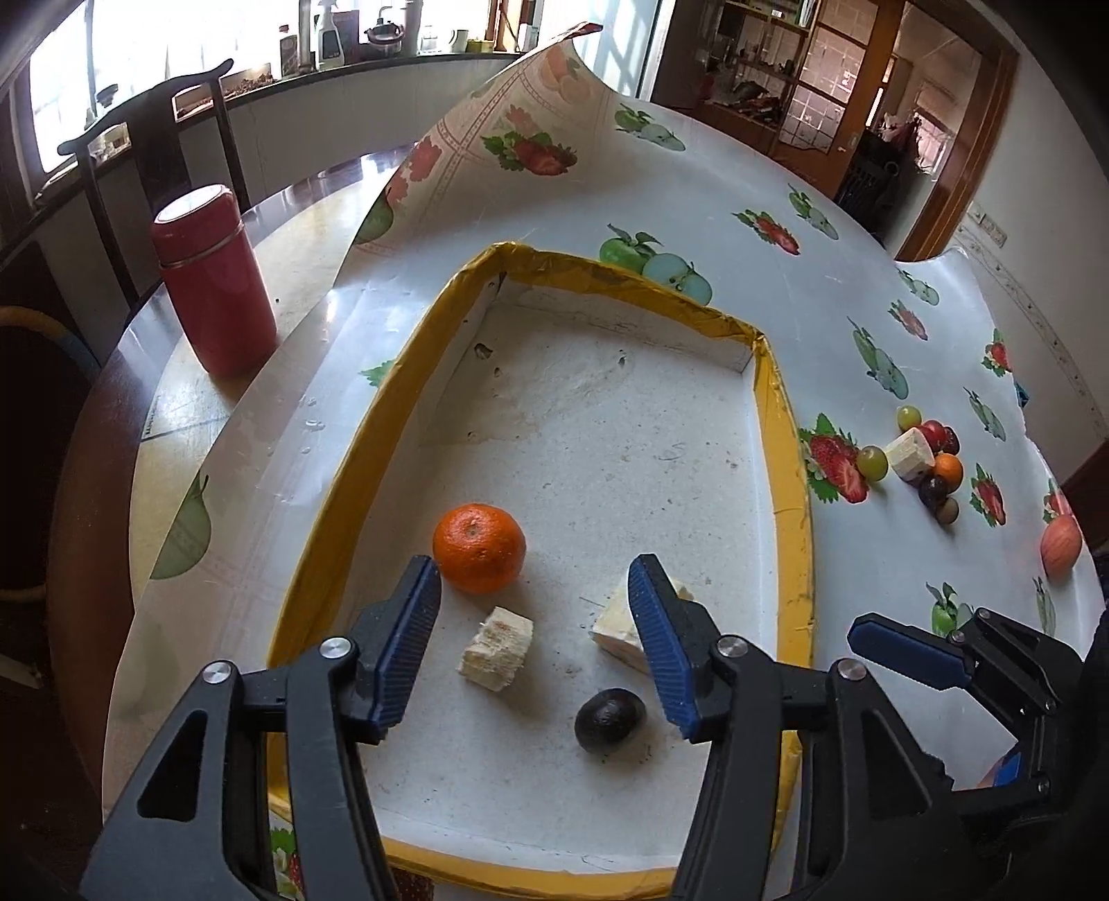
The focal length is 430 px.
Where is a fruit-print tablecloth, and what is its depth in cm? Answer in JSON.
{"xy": [798, 299], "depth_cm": 31.1}
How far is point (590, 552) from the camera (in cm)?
18.5
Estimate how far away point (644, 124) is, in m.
0.39
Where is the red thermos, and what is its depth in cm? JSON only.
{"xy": [212, 278], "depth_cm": 19.2}
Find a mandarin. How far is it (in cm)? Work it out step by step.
Location: (479, 548)
Endpoints: (431, 537), (524, 560)
Size in the image = √((524 - 431)² + (560 - 537)²) = 96 px
Physical size ≈ 3.5 cm
Depth = focal length · physical size / size in the image = 430 · 3.5 / 96 = 15.7 cm
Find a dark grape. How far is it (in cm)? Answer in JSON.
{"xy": [610, 719], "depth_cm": 12.6}
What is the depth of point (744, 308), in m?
0.29
